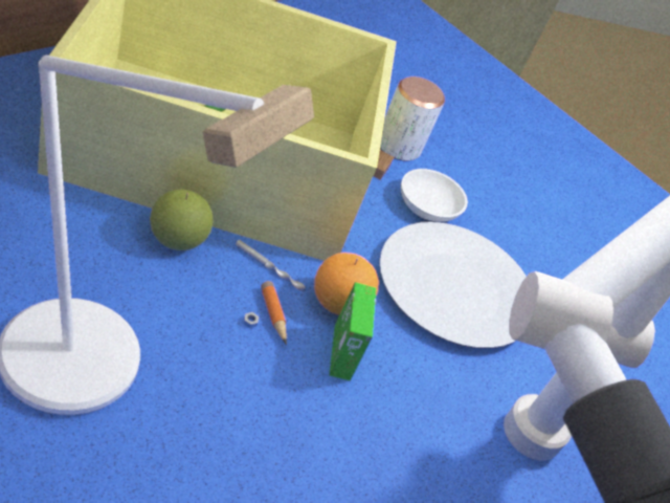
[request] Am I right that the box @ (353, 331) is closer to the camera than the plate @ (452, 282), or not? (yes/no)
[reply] Yes
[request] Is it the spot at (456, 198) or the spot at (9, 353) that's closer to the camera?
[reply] The spot at (9, 353)
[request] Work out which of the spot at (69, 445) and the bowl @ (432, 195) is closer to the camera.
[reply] The spot at (69, 445)
